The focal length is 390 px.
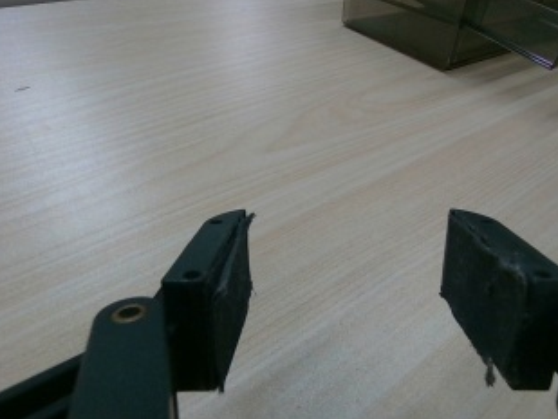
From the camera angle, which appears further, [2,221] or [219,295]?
[2,221]

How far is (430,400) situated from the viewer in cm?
16.0

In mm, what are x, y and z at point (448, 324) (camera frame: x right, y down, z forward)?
(84, 57, 186)

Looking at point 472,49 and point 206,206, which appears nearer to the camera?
point 206,206

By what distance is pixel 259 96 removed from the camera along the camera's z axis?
0.355 m

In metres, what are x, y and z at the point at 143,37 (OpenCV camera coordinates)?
(-0.151, -0.194, 0.455)

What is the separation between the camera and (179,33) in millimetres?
469

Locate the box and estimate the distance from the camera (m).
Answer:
(439, 33), 0.383 m

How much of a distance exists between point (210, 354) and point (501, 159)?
29.0 centimetres

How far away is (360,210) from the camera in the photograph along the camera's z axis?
0.807 ft

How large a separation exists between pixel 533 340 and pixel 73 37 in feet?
1.674

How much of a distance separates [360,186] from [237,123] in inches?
4.62

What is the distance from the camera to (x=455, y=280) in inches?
3.98

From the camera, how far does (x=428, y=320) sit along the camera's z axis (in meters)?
0.188

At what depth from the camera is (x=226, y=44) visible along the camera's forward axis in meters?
0.449

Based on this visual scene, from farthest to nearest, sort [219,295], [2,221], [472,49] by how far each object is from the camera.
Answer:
[472,49], [2,221], [219,295]

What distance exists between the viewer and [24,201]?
250 mm

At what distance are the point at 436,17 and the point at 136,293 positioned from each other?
374 mm
